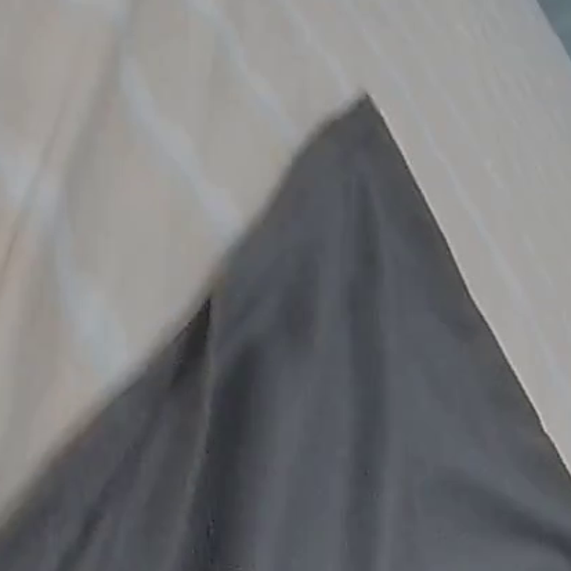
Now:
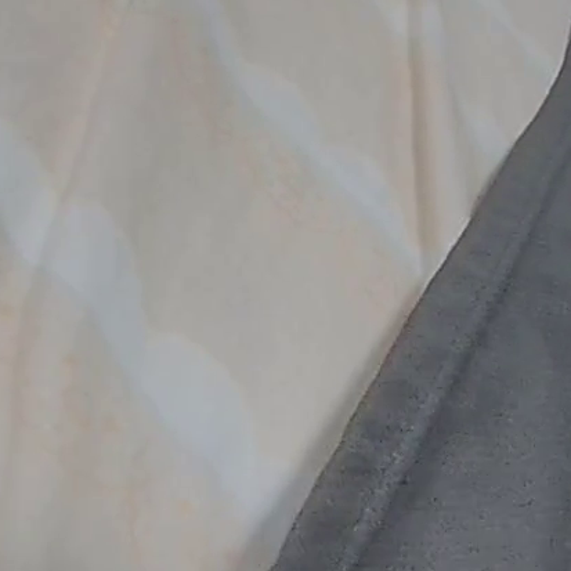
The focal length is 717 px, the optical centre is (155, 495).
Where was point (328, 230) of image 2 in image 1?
out of view
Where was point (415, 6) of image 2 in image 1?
[42, 156]
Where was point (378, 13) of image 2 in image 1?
out of view
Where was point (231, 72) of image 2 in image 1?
out of view
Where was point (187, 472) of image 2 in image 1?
out of view
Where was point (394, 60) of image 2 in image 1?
out of view
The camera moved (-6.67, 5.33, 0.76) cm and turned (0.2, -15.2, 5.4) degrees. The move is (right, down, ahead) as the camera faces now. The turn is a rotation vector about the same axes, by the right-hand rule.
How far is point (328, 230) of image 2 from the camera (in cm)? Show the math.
Match in image 1: out of view, so can't triangulate
Estimated depth: about 13.9 cm
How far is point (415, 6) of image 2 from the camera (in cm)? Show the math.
Match in image 1: (42, 156)
Lens distortion: too large to triangulate
Estimated depth: about 18.0 cm
